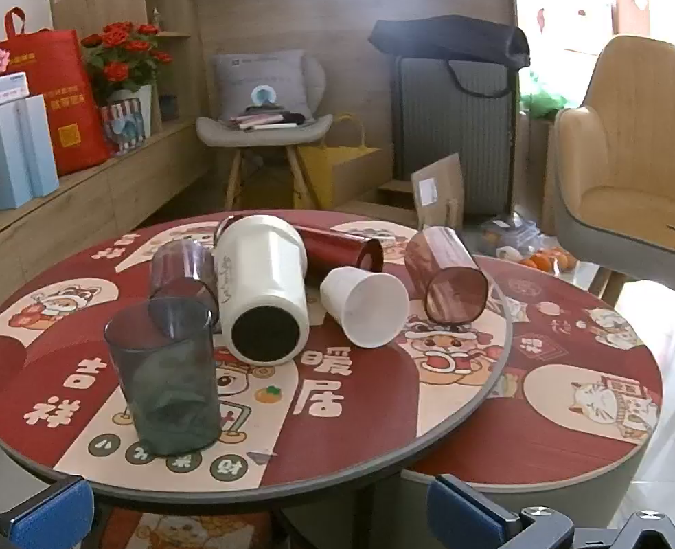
**Question:** farther from camera: the round red table at (353,428) or the surface at (622,339)?
**Answer:** the surface at (622,339)

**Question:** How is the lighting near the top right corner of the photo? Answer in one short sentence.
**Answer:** It is very bright there, with the area looking washed out.

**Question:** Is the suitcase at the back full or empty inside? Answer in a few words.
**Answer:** Can't tell from the photo.

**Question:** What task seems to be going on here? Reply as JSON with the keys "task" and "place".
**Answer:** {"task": "handling or sorting cups and bottles", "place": "round table"}

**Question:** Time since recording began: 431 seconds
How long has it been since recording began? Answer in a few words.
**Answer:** 431 seconds

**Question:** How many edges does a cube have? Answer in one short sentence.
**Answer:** A cube has twelve edges.

